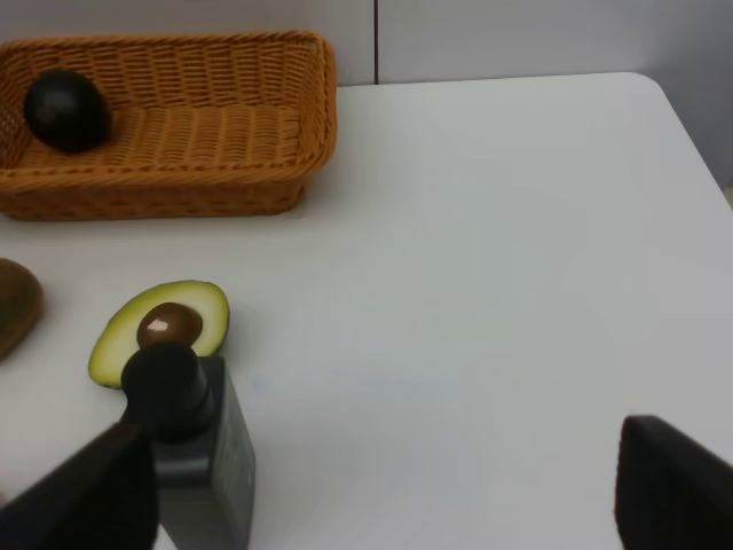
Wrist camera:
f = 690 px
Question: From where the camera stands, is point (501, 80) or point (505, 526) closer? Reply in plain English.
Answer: Of point (505, 526) and point (501, 80), the one nearer the lens is point (505, 526).

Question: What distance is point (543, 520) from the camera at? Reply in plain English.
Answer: The camera sees point (543, 520) at a depth of 38.0 cm.

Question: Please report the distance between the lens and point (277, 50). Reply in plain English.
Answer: Point (277, 50) appears at a camera distance of 61.3 cm.

